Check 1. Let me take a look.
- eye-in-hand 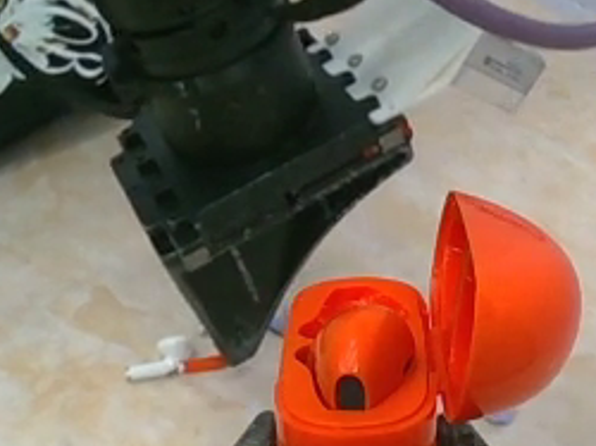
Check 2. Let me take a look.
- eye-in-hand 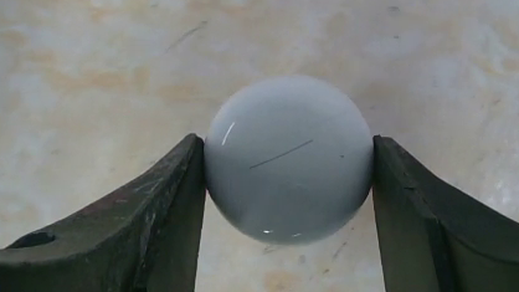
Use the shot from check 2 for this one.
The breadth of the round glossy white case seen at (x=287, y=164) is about 0.046m.
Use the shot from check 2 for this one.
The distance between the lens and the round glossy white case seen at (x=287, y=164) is 0.130m.
